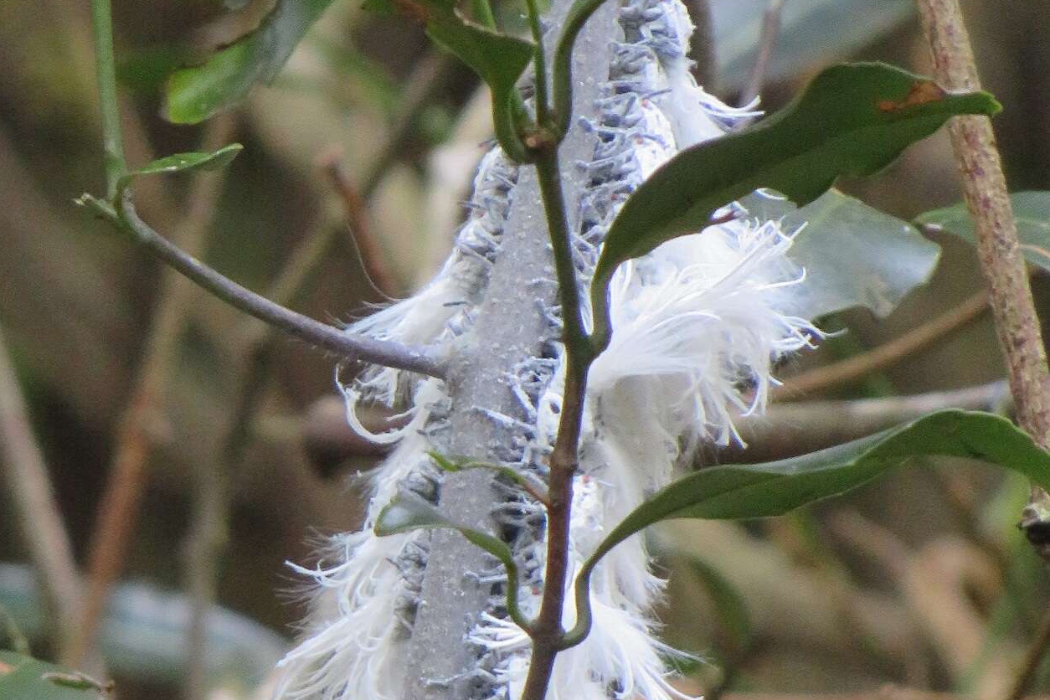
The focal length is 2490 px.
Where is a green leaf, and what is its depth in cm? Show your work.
Position in the image: (784, 154)
Endpoints: (596, 261), (985, 94)
Apparent size = sqrt((985 - 596)^2 + (261 - 94)^2) = 423 px
Actual size ≈ 4.8 cm
Distance from the camera = focal length * actual size / apparent size = 2490 * 4.8 / 423 = 28.3 cm
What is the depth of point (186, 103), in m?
0.33
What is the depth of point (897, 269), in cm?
37.1
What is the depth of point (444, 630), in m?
0.32
